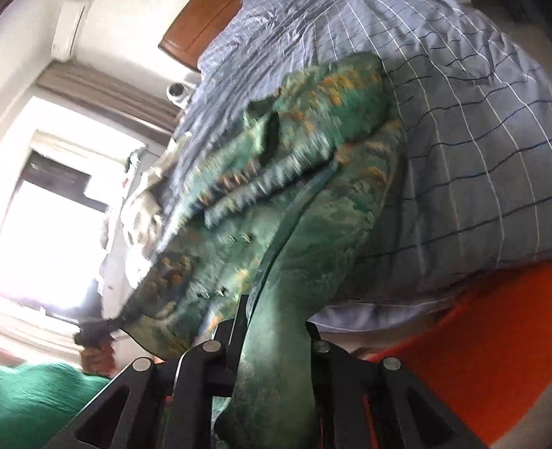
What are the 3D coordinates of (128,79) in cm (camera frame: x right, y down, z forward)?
(-165.5, -171.8, 190.0)

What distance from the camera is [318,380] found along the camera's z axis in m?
0.067

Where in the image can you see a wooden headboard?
(209, 21)

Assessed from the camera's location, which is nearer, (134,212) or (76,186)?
(134,212)

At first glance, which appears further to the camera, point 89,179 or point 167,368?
point 89,179

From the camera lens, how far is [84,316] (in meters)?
0.308

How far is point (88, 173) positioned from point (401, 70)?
3427 millimetres

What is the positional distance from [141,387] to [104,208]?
3.354 m

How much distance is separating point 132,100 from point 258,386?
114.16 inches

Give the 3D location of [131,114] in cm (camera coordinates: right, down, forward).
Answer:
(-156.1, -124.1, 198.8)

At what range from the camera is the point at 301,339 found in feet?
0.264

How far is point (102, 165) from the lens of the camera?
2355mm

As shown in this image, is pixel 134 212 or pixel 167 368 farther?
pixel 134 212

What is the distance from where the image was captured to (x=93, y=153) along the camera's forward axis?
87.39 inches

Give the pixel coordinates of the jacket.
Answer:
(307,161)

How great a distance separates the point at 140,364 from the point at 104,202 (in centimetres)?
337.1

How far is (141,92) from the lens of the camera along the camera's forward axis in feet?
6.759

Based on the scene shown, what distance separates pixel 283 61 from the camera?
588 mm

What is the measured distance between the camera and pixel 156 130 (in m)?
2.240
